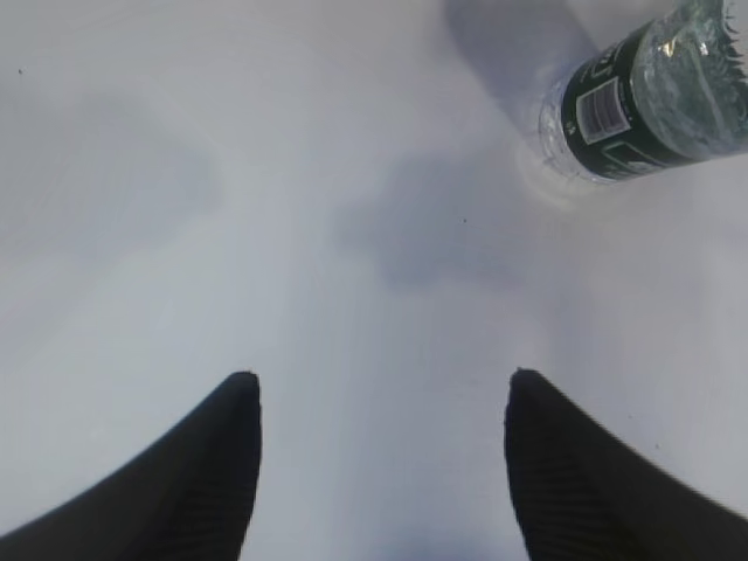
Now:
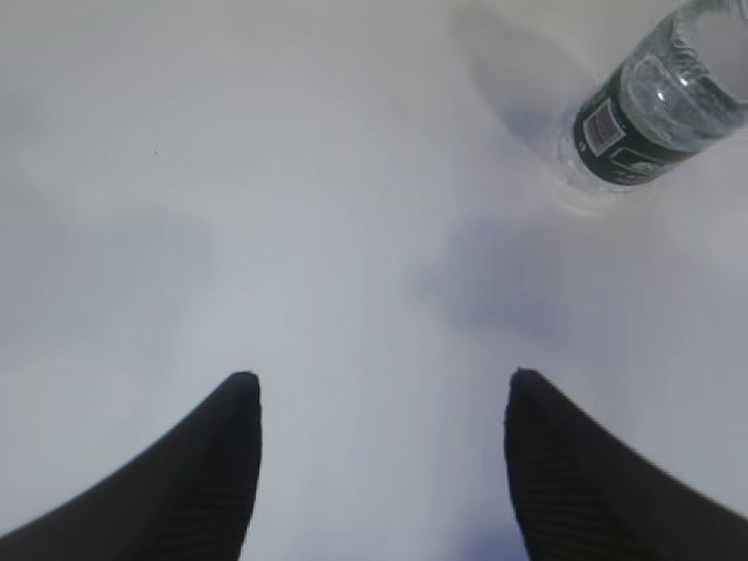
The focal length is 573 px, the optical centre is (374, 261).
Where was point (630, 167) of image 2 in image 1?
[626, 164]
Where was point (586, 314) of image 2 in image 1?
[546, 316]
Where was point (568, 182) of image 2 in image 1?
[545, 162]
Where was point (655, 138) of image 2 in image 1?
[665, 140]
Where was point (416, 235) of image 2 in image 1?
[364, 214]
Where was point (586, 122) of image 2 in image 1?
[580, 98]
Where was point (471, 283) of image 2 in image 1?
[423, 275]
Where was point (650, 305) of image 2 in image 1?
[615, 308]
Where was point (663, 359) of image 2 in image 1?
[621, 367]
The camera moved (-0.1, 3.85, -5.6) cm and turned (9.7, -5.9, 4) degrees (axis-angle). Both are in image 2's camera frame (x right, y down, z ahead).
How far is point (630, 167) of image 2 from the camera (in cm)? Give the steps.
Same point in image 1: (626, 164)
Lens distortion: small
With the camera's turn undone = (626, 164) rotated by (-9.7, 5.9, -4) degrees = (691, 240)
Parallax in y = 240 − 167 = 73 px
Pixels from centre = 240 − 261 = -21 px
Depth = (focal length × move down − pixels from centre × move ahead) / parallax = (573 × 3.85 − (-21) × (-5.6)) / 73 = (2206.05 − 117.6) / 73 = 2088.45 / 73 = 28.6 cm
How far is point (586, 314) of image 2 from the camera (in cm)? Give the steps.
Same point in image 1: (546, 316)
Lens distortion: small
With the camera's turn undone = (546, 316) rotated by (-9.7, 5.9, -4) degrees = (626, 405)
Parallax in y = 405 − 314 = 91 px
Pixels from centre = 405 − 261 = 144 px
Depth = (focal length × move down − pixels from centre × move ahead) / parallax = (573 × 3.85 − 144 × (-5.6)) / 91 = (2206.05 − (-806.4)) / 91 = 3012.45 / 91 = 33.1 cm
